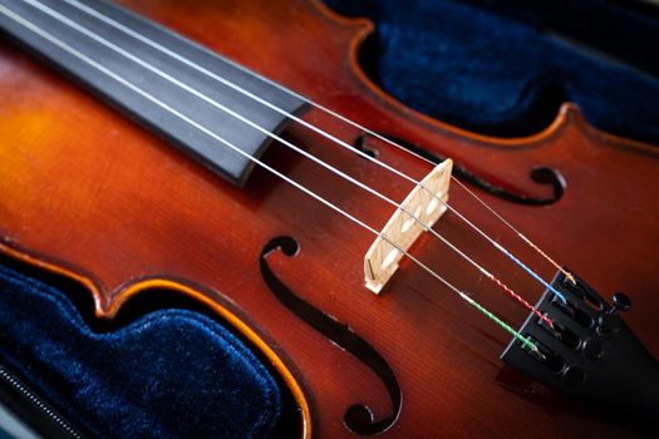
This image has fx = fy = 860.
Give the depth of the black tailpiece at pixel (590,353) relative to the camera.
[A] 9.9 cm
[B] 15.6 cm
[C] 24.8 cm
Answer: [C] 24.8 cm
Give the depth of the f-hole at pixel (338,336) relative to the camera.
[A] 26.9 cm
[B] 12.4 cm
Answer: [A] 26.9 cm
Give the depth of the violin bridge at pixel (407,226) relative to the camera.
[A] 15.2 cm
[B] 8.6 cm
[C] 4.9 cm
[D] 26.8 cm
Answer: [D] 26.8 cm
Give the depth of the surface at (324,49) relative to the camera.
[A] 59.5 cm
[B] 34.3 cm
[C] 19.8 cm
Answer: [B] 34.3 cm
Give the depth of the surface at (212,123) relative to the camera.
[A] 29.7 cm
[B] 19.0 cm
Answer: [A] 29.7 cm
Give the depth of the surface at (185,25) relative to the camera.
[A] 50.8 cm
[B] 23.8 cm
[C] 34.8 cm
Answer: [C] 34.8 cm
